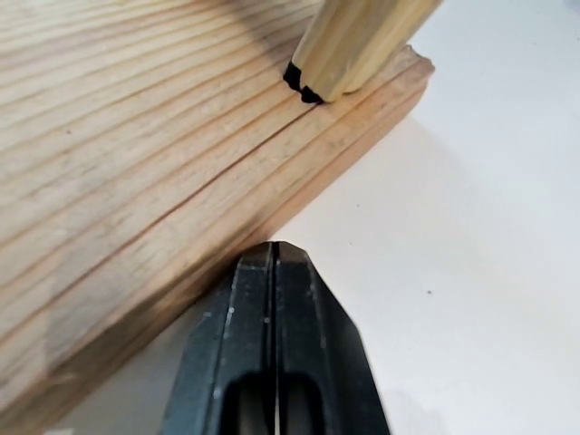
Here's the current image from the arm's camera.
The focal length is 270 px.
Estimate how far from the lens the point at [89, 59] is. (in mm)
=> Roughly 93 millimeters from the viewpoint.
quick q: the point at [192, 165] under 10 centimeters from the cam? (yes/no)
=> Yes.
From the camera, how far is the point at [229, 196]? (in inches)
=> It's about 3.3 inches away.
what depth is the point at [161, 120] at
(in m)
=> About 0.089 meters.
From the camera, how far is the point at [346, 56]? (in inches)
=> Maybe 3.7 inches.
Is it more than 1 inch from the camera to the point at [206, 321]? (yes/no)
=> Yes.
